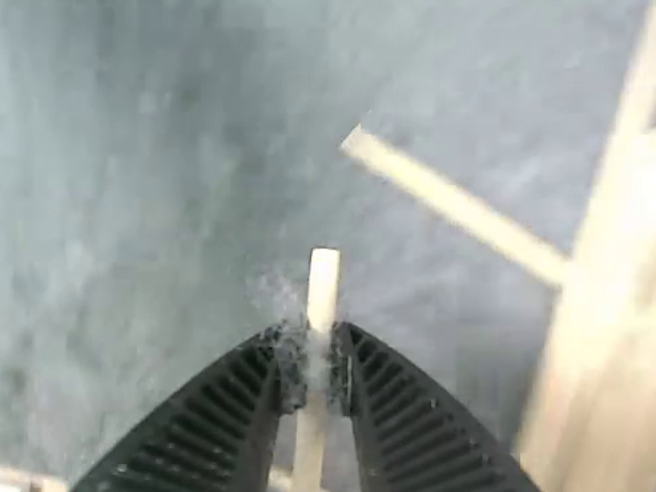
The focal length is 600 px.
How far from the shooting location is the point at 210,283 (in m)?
0.21

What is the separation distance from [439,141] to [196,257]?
92 millimetres

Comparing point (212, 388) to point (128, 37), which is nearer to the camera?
point (212, 388)

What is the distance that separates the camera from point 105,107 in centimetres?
20.9

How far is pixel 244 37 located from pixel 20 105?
7.9cm

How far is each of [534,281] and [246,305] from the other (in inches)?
3.84

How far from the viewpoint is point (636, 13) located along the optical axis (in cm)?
20.0

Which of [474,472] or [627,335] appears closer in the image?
[474,472]

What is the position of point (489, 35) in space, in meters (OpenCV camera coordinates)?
(0.055, -0.072, 0.202)

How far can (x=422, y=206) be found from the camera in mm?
202

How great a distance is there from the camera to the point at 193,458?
9.3 centimetres

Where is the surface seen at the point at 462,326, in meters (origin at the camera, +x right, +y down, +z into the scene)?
(0.046, 0.027, 0.201)

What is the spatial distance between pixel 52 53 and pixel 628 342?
21.8 centimetres

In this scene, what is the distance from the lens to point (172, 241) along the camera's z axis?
0.678ft

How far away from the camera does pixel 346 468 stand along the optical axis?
20.1 cm

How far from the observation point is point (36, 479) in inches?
8.14

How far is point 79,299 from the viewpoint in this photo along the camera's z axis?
208 mm

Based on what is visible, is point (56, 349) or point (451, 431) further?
point (56, 349)

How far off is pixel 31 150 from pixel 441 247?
5.63 inches

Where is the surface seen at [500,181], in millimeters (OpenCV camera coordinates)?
(59, -22, 201)

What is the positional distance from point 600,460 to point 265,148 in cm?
15.5
